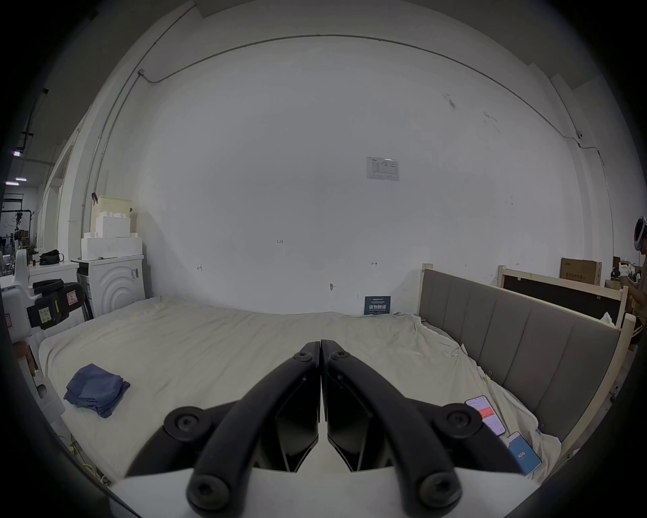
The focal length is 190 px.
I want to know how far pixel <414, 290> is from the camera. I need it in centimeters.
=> ~120.7 centimeters
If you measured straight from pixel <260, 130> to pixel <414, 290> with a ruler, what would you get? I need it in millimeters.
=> ~1597 millimeters
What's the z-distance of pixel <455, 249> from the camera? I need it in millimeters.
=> ~1177 millimeters
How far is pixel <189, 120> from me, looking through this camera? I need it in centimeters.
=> ~114.6 centimeters
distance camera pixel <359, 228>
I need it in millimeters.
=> ~1191 millimeters
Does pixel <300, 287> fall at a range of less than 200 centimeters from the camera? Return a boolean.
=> true
